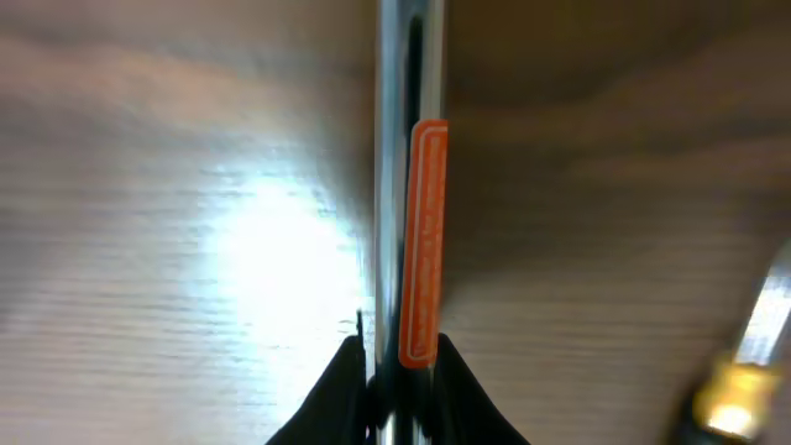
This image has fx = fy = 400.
1. Length of the orange label? Use centimeters.
4.0 centimeters.
